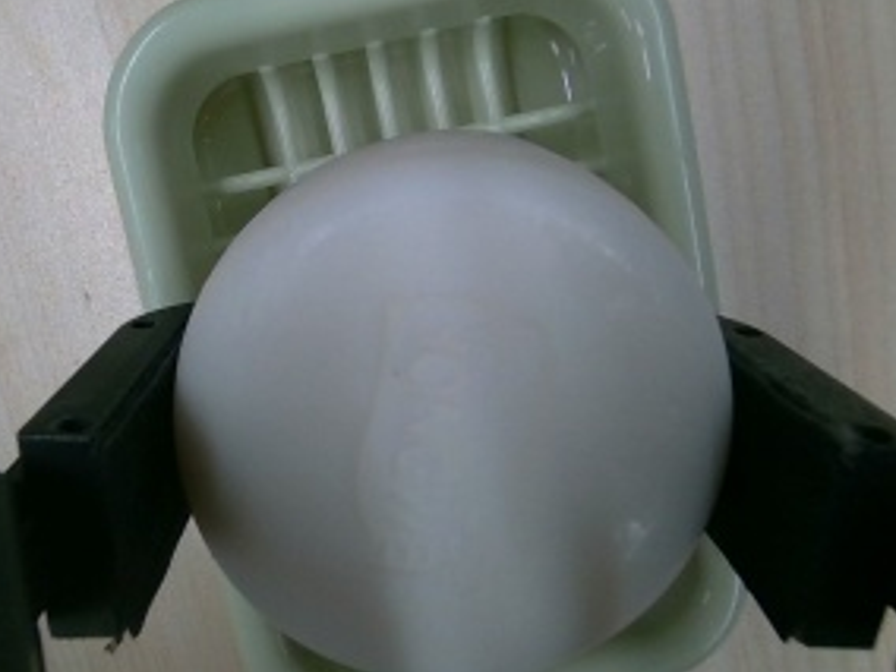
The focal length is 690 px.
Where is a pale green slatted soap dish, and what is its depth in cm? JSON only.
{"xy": [490, 29], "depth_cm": 10.8}
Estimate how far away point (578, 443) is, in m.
0.070
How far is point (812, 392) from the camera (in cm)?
7.1
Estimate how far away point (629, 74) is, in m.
0.097
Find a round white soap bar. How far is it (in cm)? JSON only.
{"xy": [455, 399], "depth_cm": 6.8}
